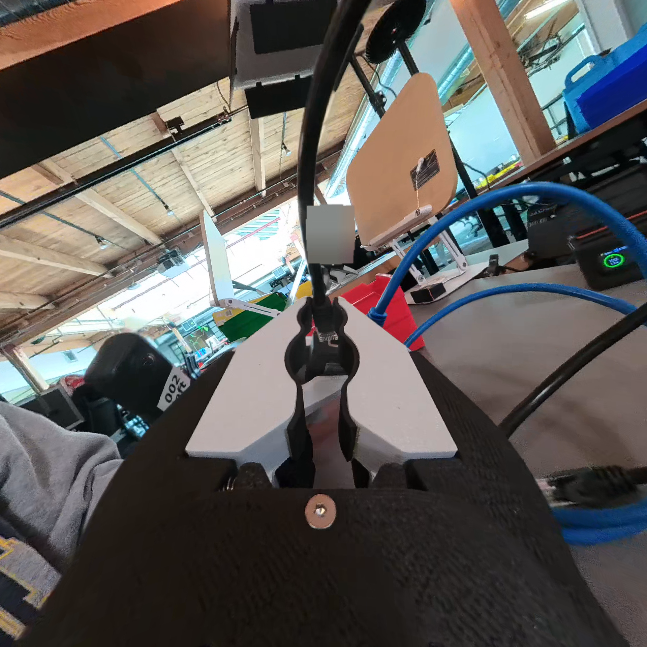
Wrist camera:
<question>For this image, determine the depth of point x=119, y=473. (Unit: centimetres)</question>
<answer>6.1 centimetres</answer>
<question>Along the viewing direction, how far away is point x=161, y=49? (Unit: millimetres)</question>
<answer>1816 millimetres</answer>
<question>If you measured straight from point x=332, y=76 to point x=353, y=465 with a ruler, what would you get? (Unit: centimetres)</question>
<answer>24.4 centimetres</answer>
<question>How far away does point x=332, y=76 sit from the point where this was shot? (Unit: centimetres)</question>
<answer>7.2 centimetres</answer>
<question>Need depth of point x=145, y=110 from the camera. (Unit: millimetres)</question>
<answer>1837 millimetres</answer>
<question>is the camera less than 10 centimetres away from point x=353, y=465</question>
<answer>no</answer>
